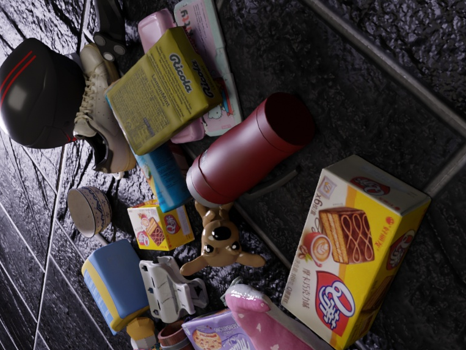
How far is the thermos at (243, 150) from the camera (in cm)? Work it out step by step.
Opposite edges: (192, 196), (306, 106)
Actual span across the line of sight ≈ 19.9 cm
Apparent span = √((306 - 192)² + (196 - 106)²) = 145 px
Focal length ≈ 560 px
Distance from the camera = focal length × actual span / apparent span = 560 × 19.9 / 145 = 76.9 cm
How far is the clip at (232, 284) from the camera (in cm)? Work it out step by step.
Opposite edges: (241, 276), (222, 303)
Actual span across the line of sight ≈ 5.6 cm
Apparent span = √((241 - 222)² + (303 - 276)²) = 33 px
Distance from the camera = focal length × actual span / apparent span = 560 × 5.6 / 33 = 95.0 cm
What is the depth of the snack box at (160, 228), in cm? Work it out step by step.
Opposite edges: (134, 233), (187, 215)
Actual span across the line of sight ≈ 10.3 cm
Apparent span = √((187 - 134)² + (233 - 215)²) = 56 px
Distance from the camera = focal length × actual span / apparent span = 560 × 10.3 / 56 = 103.0 cm
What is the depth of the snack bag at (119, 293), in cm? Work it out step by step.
Opposite edges: (99, 247), (137, 317)
Actual span across the line of sight ≈ 17.4 cm
Apparent span = √((137 - 99)² + (317 - 247)²) = 80 px
Distance from the camera = focal length × actual span / apparent span = 560 × 17.4 / 80 = 121.8 cm
